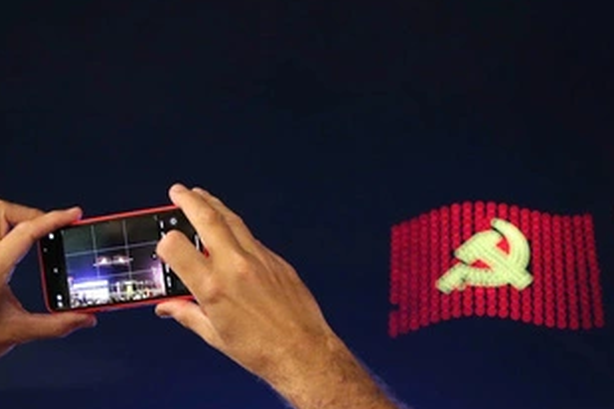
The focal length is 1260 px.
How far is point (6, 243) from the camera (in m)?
1.046
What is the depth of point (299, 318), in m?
0.926
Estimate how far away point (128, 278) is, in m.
1.076
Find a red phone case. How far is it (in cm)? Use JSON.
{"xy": [116, 304], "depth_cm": 107.2}
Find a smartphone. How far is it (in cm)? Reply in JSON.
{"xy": [112, 261], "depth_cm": 107.7}
